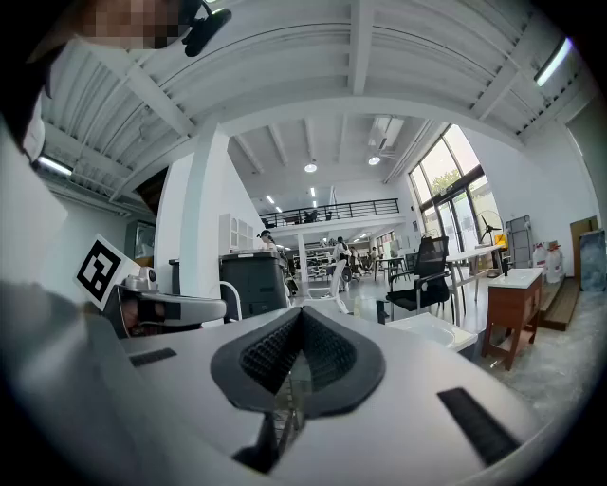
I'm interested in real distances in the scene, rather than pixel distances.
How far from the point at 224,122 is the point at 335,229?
5.673 meters

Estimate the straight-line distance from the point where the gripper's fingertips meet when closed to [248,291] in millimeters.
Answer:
1174

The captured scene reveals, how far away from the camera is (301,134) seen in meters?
4.945

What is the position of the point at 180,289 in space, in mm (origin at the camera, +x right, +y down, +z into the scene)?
(-917, 370, 843)

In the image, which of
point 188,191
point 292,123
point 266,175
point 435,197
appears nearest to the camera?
point 188,191

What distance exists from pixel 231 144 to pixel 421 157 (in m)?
7.223

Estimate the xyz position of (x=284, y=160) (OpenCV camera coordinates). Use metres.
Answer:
(-0.897, -3.489, 5.915)

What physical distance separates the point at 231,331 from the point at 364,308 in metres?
2.735

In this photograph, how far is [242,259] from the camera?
1137 mm

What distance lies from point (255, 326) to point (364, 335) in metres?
0.059

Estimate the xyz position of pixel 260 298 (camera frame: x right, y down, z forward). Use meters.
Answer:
(-0.366, 0.496, 1.125)

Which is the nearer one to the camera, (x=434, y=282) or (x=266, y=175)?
(x=434, y=282)

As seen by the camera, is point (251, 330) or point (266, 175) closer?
point (251, 330)

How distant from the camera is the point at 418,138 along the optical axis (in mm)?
3403

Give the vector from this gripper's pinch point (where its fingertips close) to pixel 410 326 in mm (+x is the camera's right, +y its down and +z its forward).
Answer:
(607, 439, 525)

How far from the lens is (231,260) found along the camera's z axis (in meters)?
1.134

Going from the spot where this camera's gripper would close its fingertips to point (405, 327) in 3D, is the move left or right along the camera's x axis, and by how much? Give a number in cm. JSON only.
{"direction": "right", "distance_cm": 57.1}

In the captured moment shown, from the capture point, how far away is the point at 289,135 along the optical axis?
16.236 ft

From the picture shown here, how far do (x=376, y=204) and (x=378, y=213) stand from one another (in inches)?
16.68

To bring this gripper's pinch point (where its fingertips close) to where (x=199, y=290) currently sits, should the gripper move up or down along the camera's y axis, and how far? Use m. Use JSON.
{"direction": "down", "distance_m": 0.303}

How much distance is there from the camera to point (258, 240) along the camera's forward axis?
12.307ft

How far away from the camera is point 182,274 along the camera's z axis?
858mm

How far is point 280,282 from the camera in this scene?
1236 millimetres

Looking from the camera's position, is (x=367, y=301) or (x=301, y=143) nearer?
(x=367, y=301)

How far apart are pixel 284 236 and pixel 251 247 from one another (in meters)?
3.290

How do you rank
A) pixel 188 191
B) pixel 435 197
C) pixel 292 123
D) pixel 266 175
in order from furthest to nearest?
pixel 266 175 → pixel 292 123 → pixel 435 197 → pixel 188 191

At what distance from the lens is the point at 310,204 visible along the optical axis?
22.696 feet
